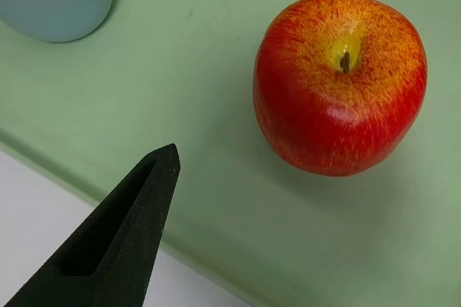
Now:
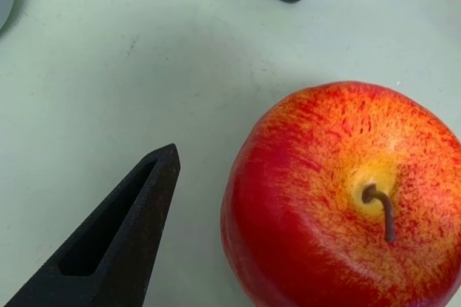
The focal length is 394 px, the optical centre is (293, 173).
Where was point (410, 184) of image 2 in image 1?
[368, 47]
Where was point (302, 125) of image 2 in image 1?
[291, 18]
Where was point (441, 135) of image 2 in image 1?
[391, 15]
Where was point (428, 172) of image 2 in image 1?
[380, 38]
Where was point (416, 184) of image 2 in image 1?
[372, 46]
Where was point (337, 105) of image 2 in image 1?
[314, 4]
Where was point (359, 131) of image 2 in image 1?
[330, 17]
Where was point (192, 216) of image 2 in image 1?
[240, 121]
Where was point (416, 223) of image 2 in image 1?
[372, 69]
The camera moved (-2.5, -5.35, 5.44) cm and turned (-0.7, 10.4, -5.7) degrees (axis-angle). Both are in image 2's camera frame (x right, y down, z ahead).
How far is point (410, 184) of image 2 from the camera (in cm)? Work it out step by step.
In image 1: (368, 47)
Lens distortion: small
With the camera's turn undone = (368, 47) rotated by (0.7, -10.4, 5.7) degrees = (308, 49)
Parallax in y = 49 - 184 = -135 px
Pixels from centre = 49 - 173 = -124 px
Depth = (focal length * move down - pixels from centre * move ahead) / parallax = (394 * (-5.35) - (-124) * 5.44) / (-135) = (-2107.9 - (-674.56)) / (-135) = -1433.34 / (-135) = 10.6 cm
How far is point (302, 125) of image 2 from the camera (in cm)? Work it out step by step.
In image 1: (291, 18)
Lens distortion: small
With the camera's turn undone = (291, 18) rotated by (0.7, -10.4, 5.7) degrees = (235, 7)
Parallax in y = 7 - 125 = -118 px
Pixels from centre = 7 - 173 = -166 px
Depth = (focal length * move down - pixels from centre * move ahead) / parallax = (394 * (-5.35) - (-166) * 5.44) / (-118) = (-2107.9 - (-903.04)) / (-118) = -1204.86 / (-118) = 10.2 cm
